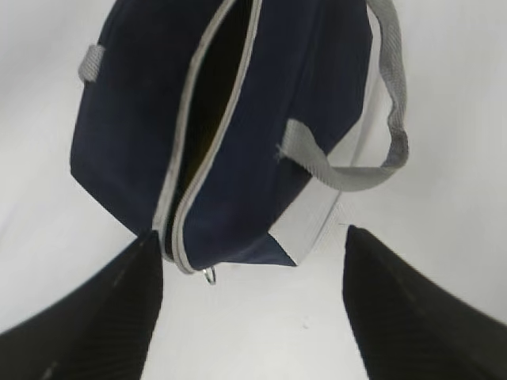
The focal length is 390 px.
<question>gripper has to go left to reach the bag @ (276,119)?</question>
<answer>No</answer>
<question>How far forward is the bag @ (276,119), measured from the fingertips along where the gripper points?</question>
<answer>0.068 m</answer>
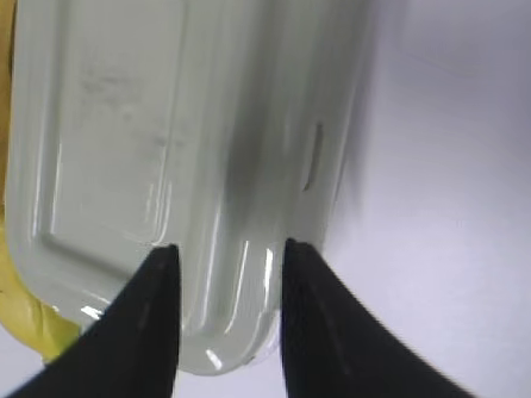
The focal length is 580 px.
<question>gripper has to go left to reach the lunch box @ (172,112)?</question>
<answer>Yes</answer>
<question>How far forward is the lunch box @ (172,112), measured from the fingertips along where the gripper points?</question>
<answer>0.048 m</answer>
